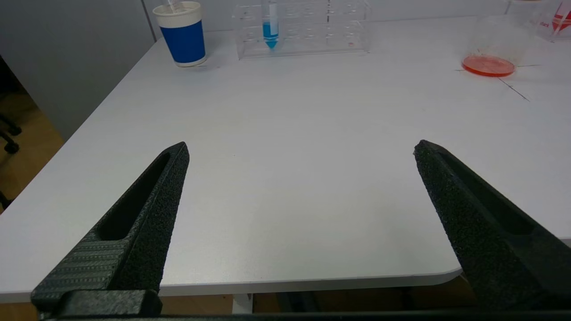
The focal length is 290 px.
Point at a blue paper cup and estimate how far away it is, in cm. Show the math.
Position in the image: (182, 33)
Opposite edges: (162, 35), (203, 30)
Size in the image = √((203 − 162)² + (35 − 30)²) = 41 px
Actual size ≈ 6.8 cm
Depth = focal length × actual size ÷ size in the image = 290 × 6.8 ÷ 41 = 48.1 cm
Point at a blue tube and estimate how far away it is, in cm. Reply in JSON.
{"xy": [270, 26], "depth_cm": 51.3}
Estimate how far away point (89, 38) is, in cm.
73.7
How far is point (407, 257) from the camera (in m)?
0.223
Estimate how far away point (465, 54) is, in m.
0.489
